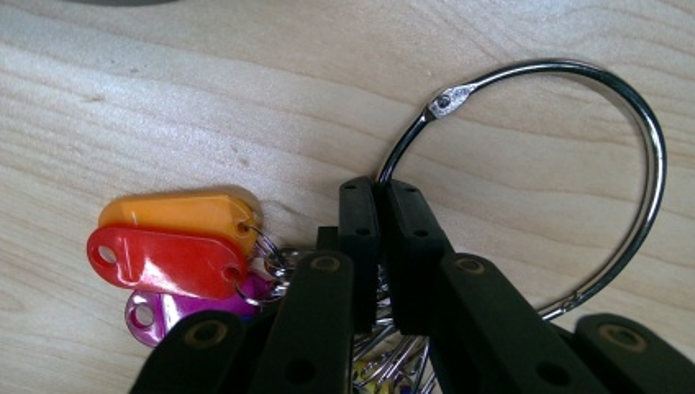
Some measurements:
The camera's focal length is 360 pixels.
| depth at the spot at 630,227 | 4.5 in |
| distance the spot at 595,209 to the spot at 176,184 | 5.1 in |
| the spot at 176,184 depth estimate | 4.1 in |
